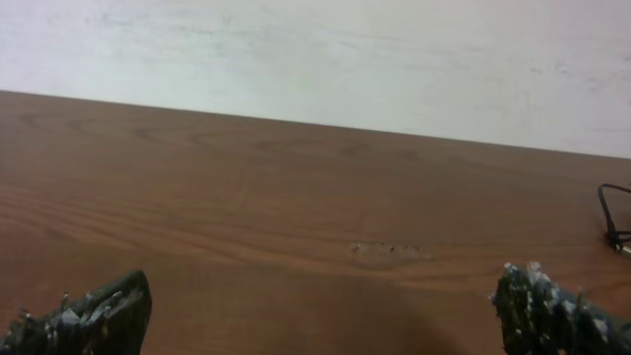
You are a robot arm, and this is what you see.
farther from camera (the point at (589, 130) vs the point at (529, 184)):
the point at (589, 130)
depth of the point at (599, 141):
58 cm
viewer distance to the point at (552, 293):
7 cm
